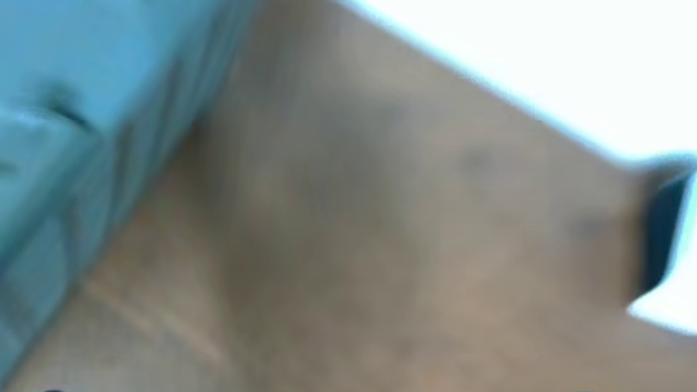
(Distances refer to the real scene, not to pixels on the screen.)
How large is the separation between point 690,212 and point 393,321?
25.0 centimetres

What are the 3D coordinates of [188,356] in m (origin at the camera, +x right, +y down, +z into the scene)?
(-0.097, 0.098, 0.353)

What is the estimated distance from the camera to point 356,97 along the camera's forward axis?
0.45m

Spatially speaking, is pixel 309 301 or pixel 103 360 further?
pixel 309 301

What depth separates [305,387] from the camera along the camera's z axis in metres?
0.37

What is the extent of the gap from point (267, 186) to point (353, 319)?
0.351 ft

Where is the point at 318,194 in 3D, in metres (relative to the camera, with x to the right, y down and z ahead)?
(-0.022, -0.001, 0.416)

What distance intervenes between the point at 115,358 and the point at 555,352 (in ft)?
0.99

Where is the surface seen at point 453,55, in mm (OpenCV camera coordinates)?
(85, -115, 496)

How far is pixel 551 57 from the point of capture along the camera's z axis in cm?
52.9

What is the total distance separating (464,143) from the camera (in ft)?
1.54

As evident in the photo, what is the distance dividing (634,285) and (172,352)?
35.3 centimetres

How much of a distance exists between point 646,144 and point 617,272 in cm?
12.7

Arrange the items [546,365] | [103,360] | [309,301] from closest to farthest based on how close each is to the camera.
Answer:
[103,360] < [309,301] < [546,365]

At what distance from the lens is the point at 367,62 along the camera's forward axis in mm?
467

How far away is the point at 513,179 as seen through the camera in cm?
47.2

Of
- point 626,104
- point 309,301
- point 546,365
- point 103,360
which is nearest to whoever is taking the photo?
point 103,360

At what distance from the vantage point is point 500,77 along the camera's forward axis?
50.4cm

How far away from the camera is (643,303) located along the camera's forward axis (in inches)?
18.49

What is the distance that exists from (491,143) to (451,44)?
0.09 m

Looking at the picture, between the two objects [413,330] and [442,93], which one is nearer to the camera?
[413,330]

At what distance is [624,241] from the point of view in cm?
48.6
